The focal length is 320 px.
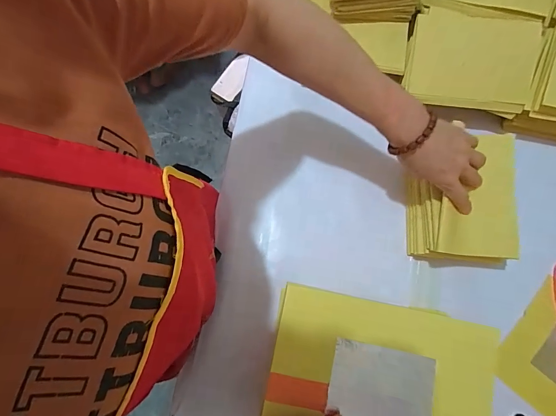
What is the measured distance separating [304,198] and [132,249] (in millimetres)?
341

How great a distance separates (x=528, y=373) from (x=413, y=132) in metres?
0.367

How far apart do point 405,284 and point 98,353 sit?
416mm

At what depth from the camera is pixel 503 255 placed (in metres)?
0.401

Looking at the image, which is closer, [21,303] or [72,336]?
[21,303]

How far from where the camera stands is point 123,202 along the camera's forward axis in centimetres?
18.5

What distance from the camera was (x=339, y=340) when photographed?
1.126 ft

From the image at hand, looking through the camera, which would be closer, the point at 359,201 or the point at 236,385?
the point at 236,385

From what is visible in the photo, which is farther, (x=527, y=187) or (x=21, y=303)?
(x=527, y=187)

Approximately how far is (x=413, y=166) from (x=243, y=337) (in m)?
0.316

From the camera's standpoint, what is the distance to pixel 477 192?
0.419m

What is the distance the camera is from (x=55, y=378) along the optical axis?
16.4 centimetres

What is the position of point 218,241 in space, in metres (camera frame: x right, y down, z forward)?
(-0.093, 0.052, 0.495)

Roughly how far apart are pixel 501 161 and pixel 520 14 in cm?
21.5

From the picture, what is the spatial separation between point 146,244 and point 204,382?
303 millimetres

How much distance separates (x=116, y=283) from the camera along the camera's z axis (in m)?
0.183

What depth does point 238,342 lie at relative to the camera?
44.3cm

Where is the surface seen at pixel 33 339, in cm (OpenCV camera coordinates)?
(-11.9, 6.4, 15.6)

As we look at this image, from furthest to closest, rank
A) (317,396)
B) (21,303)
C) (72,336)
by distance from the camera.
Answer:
(317,396) > (72,336) > (21,303)

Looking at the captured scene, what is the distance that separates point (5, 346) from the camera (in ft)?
0.478

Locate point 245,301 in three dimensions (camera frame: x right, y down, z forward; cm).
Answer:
(-4.7, 13.7, 46.8)

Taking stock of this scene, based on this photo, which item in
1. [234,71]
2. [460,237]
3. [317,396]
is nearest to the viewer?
[317,396]

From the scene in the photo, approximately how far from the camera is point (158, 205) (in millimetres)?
209
